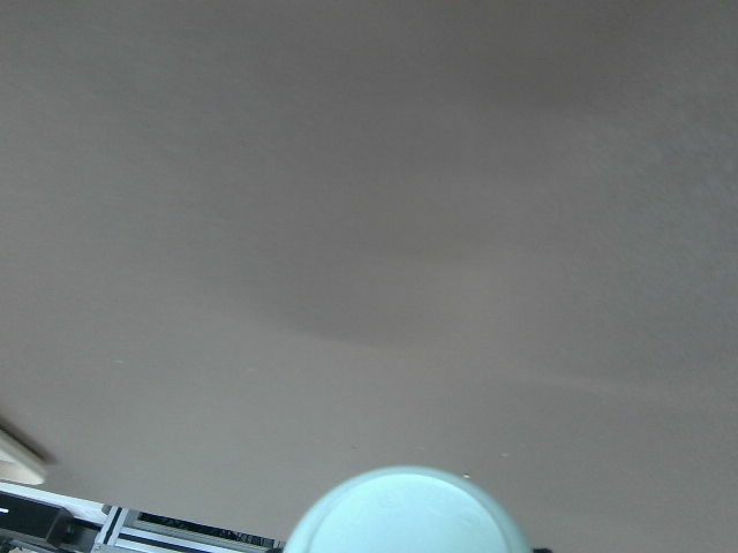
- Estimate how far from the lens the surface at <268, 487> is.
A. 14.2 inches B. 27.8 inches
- A.
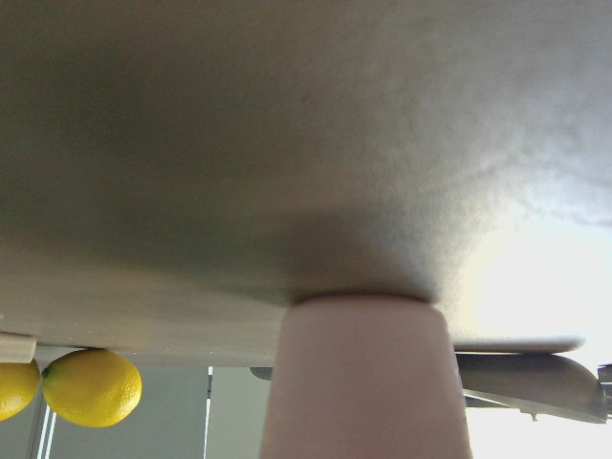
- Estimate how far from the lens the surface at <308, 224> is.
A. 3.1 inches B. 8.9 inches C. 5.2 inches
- A.
